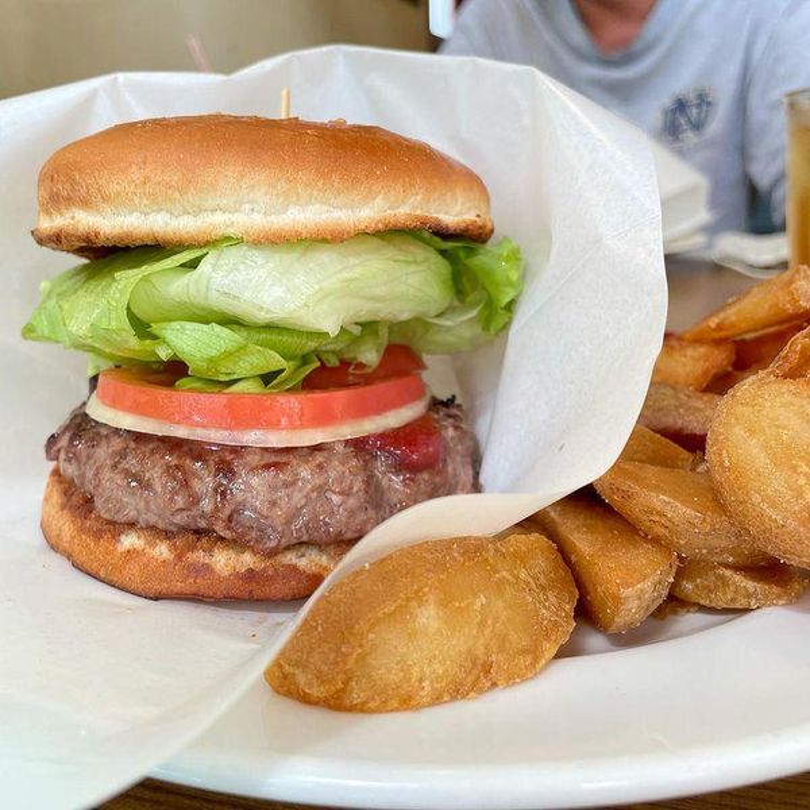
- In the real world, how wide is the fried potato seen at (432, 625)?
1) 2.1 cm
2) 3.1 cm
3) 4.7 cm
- 2
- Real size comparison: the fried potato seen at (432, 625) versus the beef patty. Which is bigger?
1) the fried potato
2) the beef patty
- 2
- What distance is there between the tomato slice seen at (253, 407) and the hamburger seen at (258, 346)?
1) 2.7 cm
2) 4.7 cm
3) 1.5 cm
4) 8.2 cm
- 3
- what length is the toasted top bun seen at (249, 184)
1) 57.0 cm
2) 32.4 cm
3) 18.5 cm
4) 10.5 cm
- 4
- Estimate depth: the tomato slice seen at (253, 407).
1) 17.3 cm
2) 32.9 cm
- 2
